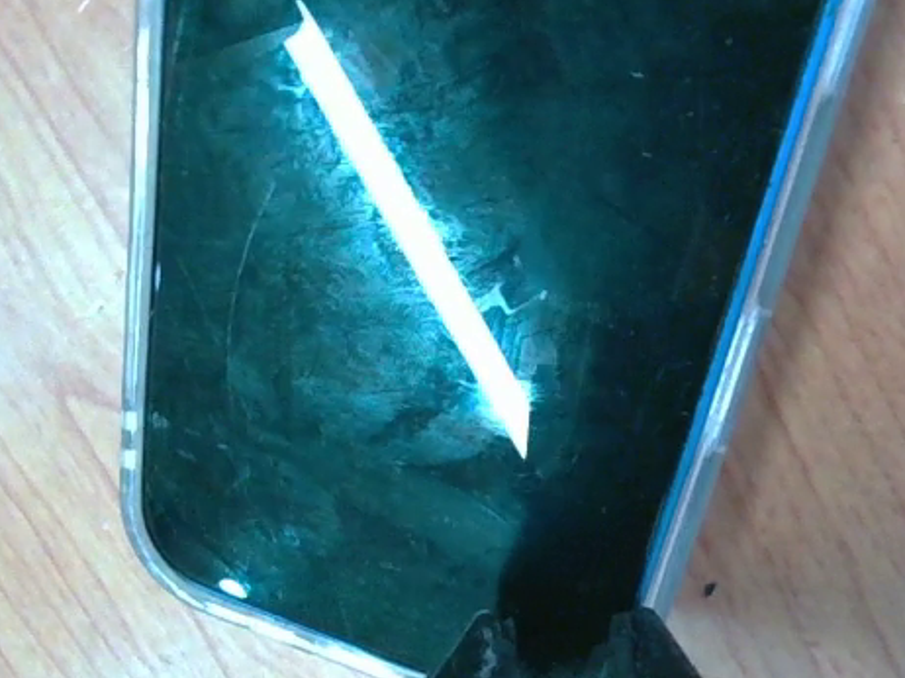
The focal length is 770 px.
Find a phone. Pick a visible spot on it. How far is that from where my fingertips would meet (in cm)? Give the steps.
Where the fingertips would meet: pixel (563, 637), depth ≈ 9.6 cm
Phone: pixel (476, 165), depth ≈ 8.8 cm
Ahead = object depth − fingertip depth = 8.8 − 9.6 = -0.8 cm
Right of the fingertips ≈ -1.0 cm
Down from the fingertips ≈ -5.7 cm
Straight-line distance = √(ahead² + right² + down²) = √((-0.8)² + (-1.0)² + (-5.7)²) = 5.8 cm
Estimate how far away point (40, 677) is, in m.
0.131
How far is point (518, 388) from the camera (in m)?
0.094
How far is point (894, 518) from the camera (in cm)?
9.2
